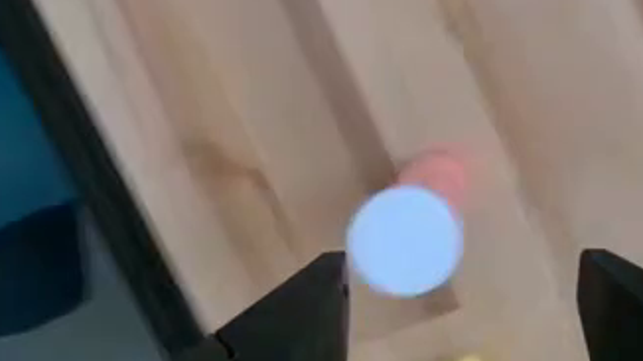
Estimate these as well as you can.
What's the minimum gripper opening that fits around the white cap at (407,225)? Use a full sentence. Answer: The white cap at (407,225) is roughly 28 millimeters across.
